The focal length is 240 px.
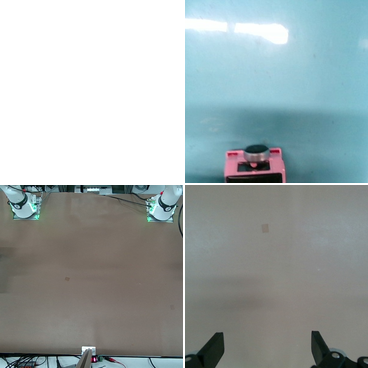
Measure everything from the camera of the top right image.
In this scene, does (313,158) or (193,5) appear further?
(313,158)

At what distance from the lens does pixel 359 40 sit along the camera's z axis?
0.22m

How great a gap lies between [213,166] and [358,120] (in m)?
0.15

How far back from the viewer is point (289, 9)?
21.5cm

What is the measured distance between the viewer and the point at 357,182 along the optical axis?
235mm

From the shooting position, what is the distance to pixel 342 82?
0.23 meters

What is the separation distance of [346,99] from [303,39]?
6.9 centimetres

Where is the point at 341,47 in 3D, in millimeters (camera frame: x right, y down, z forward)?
(58, -39, 223)

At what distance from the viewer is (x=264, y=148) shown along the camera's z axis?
19.3 cm

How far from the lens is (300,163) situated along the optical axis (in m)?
0.23

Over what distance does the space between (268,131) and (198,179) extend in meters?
0.08

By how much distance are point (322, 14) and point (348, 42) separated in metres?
0.04

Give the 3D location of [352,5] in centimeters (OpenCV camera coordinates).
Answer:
(6.6, -7.5, 22.1)

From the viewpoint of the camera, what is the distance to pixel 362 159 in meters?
0.23

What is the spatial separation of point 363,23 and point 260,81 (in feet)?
0.35

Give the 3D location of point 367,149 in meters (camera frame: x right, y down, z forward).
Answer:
(0.089, 0.057, 0.234)

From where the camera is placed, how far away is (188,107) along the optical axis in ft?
0.69

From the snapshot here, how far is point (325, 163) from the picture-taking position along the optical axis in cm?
23.0

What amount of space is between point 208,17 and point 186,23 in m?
0.02
